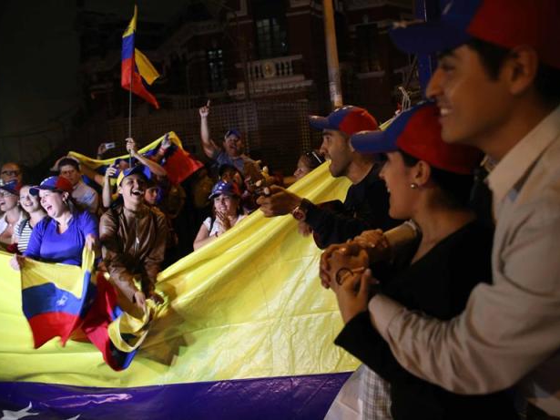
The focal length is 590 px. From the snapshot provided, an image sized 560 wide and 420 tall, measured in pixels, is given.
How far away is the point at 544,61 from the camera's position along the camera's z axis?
4.39ft

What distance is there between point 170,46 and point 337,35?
8.52m

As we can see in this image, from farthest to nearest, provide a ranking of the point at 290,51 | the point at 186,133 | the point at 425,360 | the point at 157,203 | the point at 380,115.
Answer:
the point at 290,51, the point at 380,115, the point at 186,133, the point at 157,203, the point at 425,360

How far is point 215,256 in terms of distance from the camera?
422cm

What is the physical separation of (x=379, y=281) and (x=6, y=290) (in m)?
3.54

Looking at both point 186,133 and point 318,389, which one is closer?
point 318,389

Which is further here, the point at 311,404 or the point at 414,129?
the point at 311,404

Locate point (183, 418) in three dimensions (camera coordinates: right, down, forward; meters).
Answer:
(-0.67, 1.44, 4.09)

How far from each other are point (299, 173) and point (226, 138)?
115 cm

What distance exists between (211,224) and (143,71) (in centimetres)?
310

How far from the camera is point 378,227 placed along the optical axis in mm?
2779

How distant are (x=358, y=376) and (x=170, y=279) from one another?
2.36 metres

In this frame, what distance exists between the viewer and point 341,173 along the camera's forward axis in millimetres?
3217

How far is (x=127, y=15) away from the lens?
100.0 feet

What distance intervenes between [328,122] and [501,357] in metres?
2.12

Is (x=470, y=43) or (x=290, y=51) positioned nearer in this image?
(x=470, y=43)

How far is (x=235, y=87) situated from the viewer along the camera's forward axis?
28173mm

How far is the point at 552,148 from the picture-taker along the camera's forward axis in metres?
1.34

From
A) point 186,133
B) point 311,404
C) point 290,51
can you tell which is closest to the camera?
point 311,404

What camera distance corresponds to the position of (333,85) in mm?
12991

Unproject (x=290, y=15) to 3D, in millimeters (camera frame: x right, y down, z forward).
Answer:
(455, -8849, 26921)

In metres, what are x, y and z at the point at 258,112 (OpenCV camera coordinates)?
(-0.59, -2.64, 16.05)

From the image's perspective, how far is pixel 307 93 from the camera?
26093 mm
